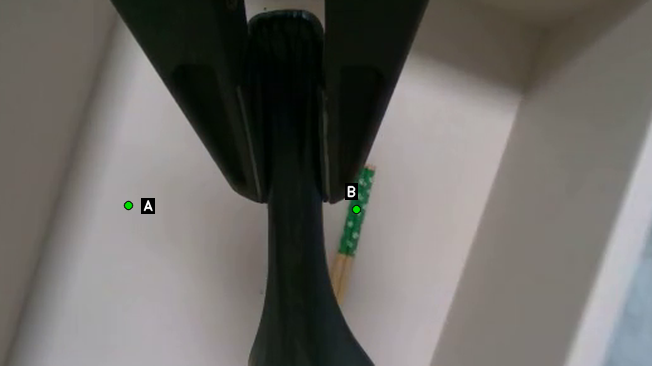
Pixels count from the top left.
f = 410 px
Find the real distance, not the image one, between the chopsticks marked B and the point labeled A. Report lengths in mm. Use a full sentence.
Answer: As the crow flies, the chopsticks marked B to the point labeled A is 187mm.
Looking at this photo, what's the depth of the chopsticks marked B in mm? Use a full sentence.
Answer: Relative to the camera, the chopsticks marked B sits at a depth of 343mm.
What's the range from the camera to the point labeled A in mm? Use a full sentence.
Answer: The point labeled A appears at a camera distance of 336mm.
